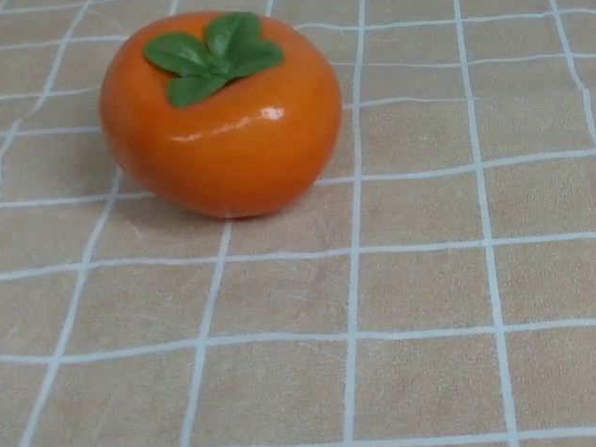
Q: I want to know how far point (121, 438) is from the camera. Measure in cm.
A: 26.9 cm
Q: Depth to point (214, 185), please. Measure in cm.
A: 30.1 cm
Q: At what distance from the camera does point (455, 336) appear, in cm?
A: 27.4 cm
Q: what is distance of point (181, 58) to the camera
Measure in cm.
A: 31.3 cm
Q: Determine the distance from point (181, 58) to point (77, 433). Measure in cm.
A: 13.0 cm
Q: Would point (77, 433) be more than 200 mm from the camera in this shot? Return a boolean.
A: true
